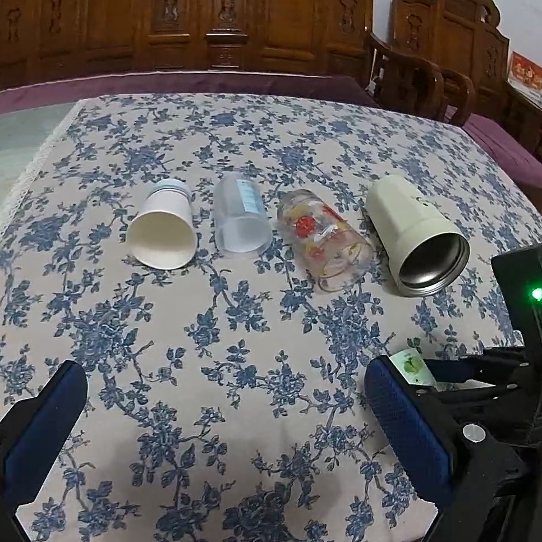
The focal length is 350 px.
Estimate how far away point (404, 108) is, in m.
0.917
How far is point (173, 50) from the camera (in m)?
1.167
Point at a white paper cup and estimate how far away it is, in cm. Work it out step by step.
Position in the image: (160, 233)
Edge pixels: (127, 230), (191, 221)
Apparent size = sqrt((191 - 127)**2 + (230 - 221)**2) = 65 px
Actual size ~ 6.4 cm
Distance = focal length * actual size / apparent size = 350 * 6.4 / 65 = 34.5 cm
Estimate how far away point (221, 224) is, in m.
0.370
